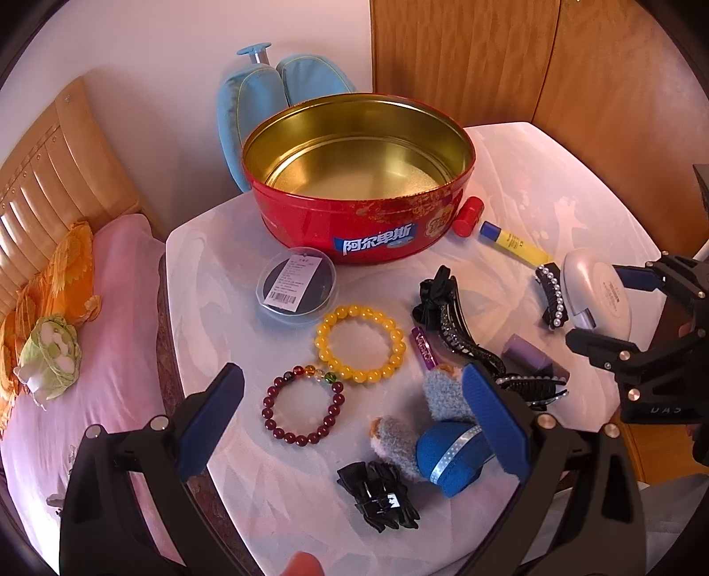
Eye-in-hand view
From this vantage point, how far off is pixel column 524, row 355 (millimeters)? 202 millimeters.
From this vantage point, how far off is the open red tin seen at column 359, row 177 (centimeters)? 35.2 centimeters.
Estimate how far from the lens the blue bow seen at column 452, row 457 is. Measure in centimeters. 14.4 centimeters.
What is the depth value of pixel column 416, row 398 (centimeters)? 21.1 centimeters.
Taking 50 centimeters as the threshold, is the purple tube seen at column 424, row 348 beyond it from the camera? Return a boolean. False
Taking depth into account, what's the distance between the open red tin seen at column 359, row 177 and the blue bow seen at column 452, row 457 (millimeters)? 340 millimeters.
